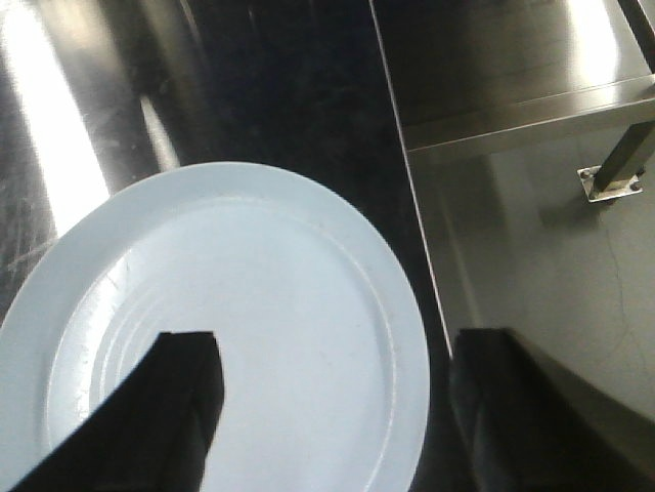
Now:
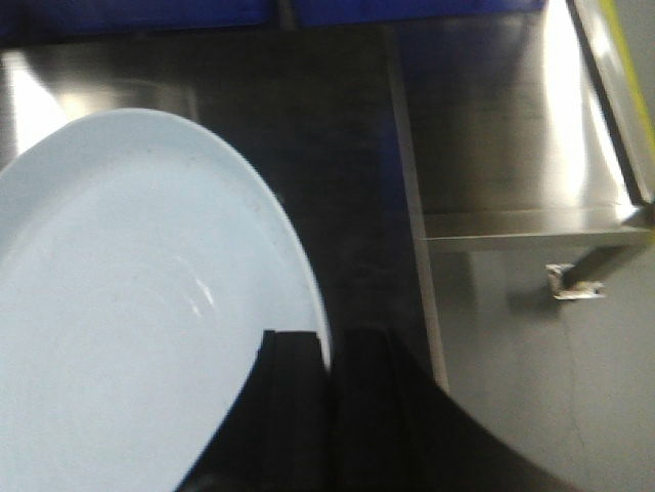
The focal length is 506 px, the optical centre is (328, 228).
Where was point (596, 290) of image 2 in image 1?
[632, 186]
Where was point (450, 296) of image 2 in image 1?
[478, 221]
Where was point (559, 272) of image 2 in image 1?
[590, 174]
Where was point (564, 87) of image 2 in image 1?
out of view
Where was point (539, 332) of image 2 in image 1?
[578, 242]
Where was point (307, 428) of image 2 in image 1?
on the gripper
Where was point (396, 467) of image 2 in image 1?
on the gripper
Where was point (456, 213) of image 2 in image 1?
[463, 117]
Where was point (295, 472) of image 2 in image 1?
on the gripper
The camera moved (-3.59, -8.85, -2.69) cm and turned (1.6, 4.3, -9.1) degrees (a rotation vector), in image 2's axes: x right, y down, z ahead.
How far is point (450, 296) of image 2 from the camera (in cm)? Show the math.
Same point in image 1: (478, 221)
Lens distortion: small
Without the rotation = (478, 221) rotated by (-1.6, -4.3, 9.1) degrees = (436, 255)
Shift in y = 255 - 296 = -41 px
Pixels from centre = 255 - 228 = 27 px
Depth = (focal length · move down - pixels from centre · move ahead) / shift = (506 · (-8.85) - 27 · (-2.69)) / (-41) = (-4478.1 - (-72.63)) / (-41) = -4405.47 / (-41) = 107.5 cm
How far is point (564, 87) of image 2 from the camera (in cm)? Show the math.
Same point in image 1: out of view, so can't triangulate
Depth ≈ 88.2 cm
